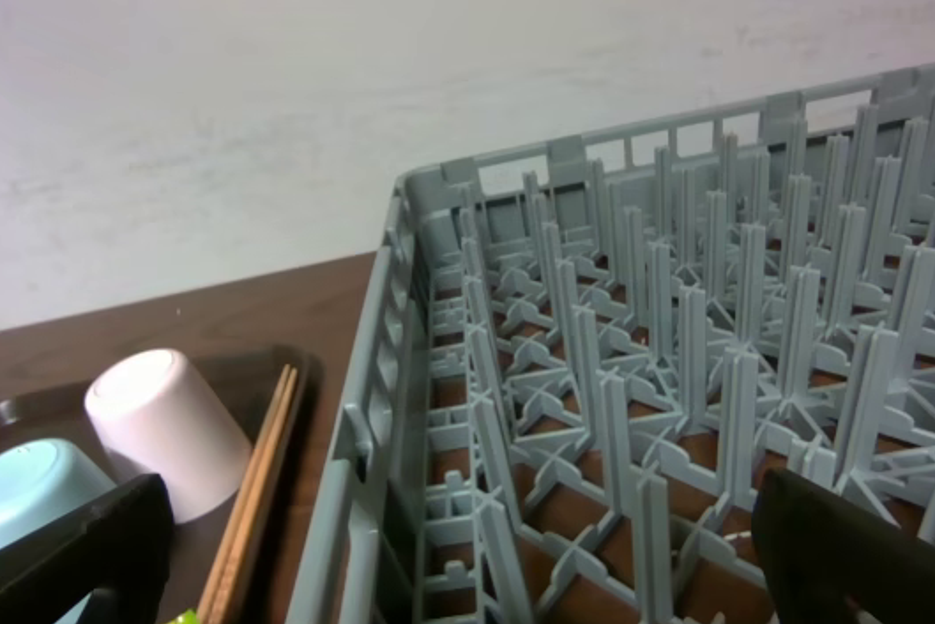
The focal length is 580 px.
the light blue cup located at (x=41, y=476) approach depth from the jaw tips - 12.8 cm.
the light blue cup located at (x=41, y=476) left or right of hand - Left.
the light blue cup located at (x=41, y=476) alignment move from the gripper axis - Left: 19.0 cm, down: 10.2 cm.
